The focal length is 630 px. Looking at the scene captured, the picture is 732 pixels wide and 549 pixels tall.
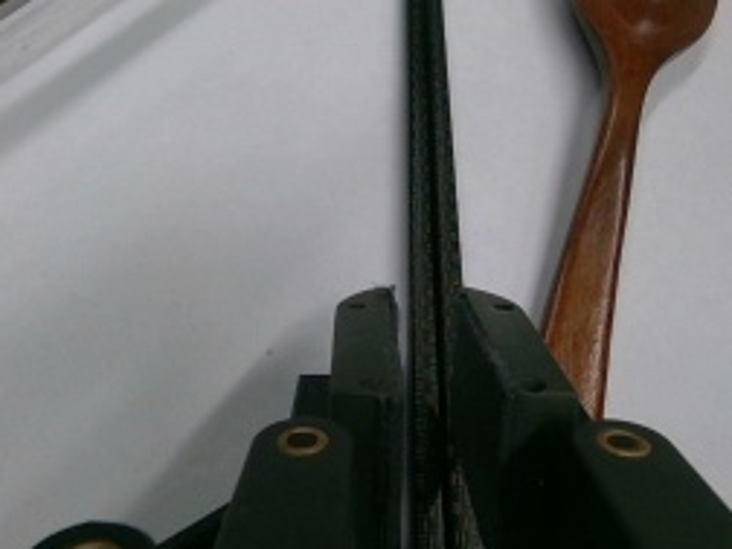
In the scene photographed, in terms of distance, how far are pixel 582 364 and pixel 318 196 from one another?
2.59 inches

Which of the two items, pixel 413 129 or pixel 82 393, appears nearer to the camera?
pixel 82 393

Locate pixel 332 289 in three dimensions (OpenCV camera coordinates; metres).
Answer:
(-0.007, 0.003, 0.130)

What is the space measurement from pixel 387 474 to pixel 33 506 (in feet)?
0.222

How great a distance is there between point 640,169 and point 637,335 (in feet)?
0.147

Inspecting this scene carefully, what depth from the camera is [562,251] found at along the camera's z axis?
13.7 centimetres

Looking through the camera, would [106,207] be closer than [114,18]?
Yes

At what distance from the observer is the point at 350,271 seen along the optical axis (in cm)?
13.2

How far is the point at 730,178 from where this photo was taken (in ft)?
0.510

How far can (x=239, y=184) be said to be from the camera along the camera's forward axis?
0.457ft

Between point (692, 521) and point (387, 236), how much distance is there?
0.090 m

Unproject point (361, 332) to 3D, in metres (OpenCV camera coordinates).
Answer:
(-0.001, 0.008, 0.090)

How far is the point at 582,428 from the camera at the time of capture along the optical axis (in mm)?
70

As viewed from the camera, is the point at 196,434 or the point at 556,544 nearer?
the point at 556,544

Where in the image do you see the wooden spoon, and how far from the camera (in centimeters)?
(608, 143), 14.3 centimeters

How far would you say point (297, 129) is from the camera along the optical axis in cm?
14.8

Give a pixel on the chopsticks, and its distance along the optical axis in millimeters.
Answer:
(437, 172), 142 millimeters

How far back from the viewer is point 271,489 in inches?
2.41

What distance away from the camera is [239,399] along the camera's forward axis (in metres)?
0.117
